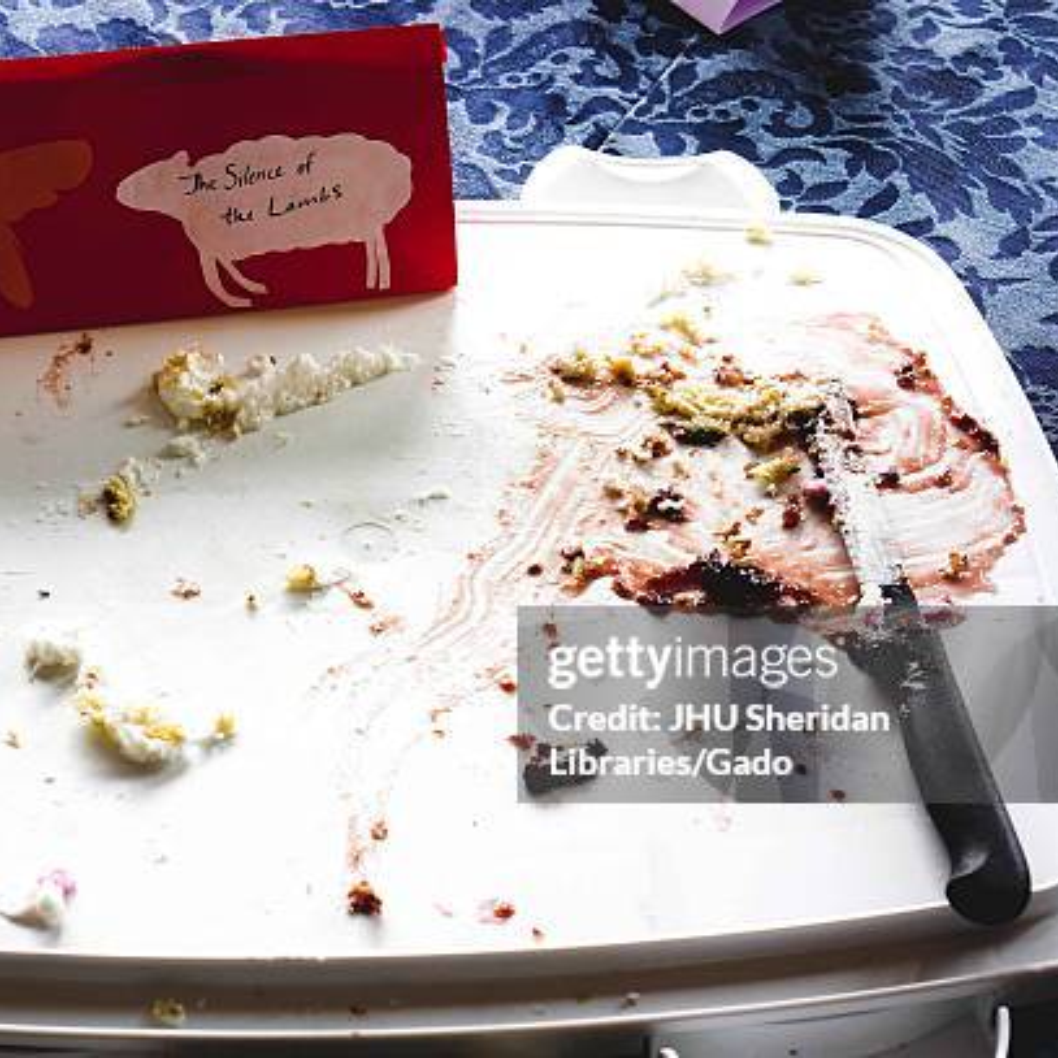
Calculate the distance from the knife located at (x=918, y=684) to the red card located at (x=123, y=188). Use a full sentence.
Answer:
The segment joining the knife located at (x=918, y=684) and the red card located at (x=123, y=188) has a length of 31.0 cm.
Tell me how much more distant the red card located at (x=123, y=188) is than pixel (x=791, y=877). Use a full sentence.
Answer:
The difference in camera distance, the red card located at (x=123, y=188) minus pixel (x=791, y=877), is 13.7 cm.
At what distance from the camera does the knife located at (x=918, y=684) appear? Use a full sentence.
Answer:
From the viewpoint of this photo, the knife located at (x=918, y=684) is 83.2 cm away.
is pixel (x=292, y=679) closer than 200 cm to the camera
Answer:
Yes
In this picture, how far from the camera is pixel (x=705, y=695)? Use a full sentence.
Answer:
From the lens, pixel (x=705, y=695) is about 84.3 cm away.
